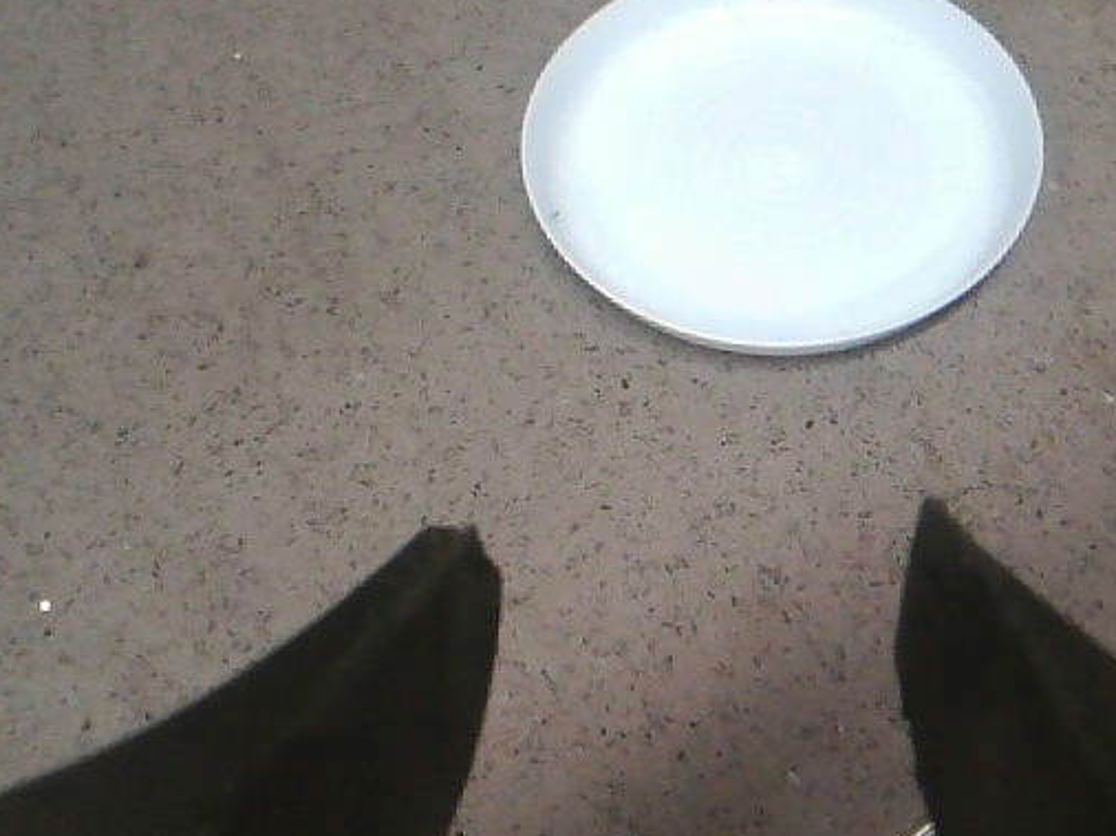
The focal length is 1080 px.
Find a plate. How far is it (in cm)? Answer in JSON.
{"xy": [781, 153], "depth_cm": 39.7}
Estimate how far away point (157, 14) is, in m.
0.45
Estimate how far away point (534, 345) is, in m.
0.36
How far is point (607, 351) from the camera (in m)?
0.36
